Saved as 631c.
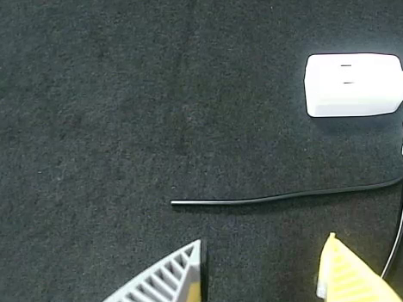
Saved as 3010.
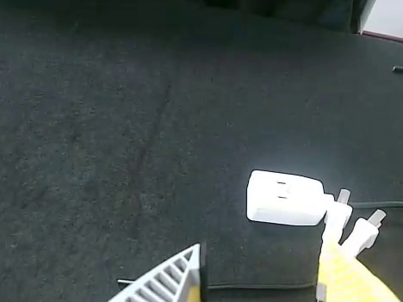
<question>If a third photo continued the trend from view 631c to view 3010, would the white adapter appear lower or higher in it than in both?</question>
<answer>lower</answer>
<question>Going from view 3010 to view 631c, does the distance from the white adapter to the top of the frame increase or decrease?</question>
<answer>decrease</answer>
